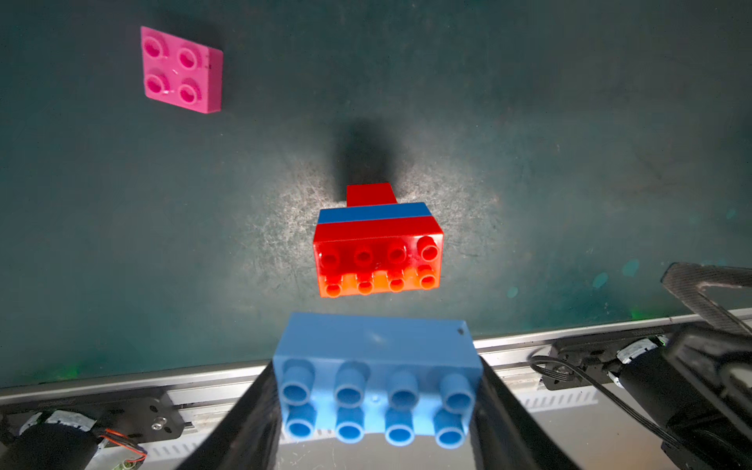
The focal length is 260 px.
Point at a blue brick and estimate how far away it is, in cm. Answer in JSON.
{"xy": [369, 374], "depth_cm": 7.2}
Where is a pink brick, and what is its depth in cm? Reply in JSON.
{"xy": [181, 64], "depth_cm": 13.6}
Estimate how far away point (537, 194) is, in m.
0.20
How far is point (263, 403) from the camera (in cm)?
7.5
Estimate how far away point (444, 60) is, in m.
0.16
